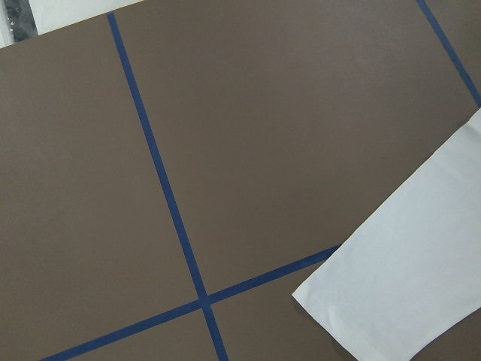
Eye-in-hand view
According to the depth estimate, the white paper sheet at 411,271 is 15.2 inches from the camera.
